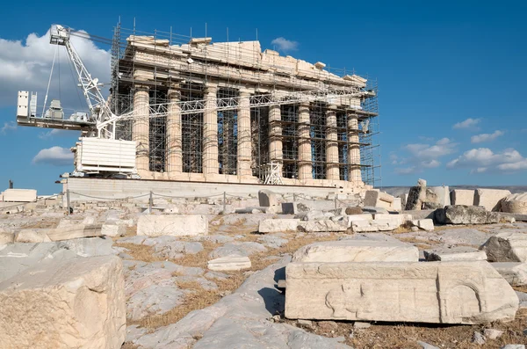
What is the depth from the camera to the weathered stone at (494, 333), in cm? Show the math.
Edge pixels: (483, 331), (502, 334)
Real span across the view ≈ 17.4 cm
Apparent span = sqrt((502 - 483)^2 + (334 - 331)^2) = 19 px
Focal length ≈ 400 px
Distance from the camera = focal length * real span / apparent span = 400 * 17.4 / 19 = 366.3 cm
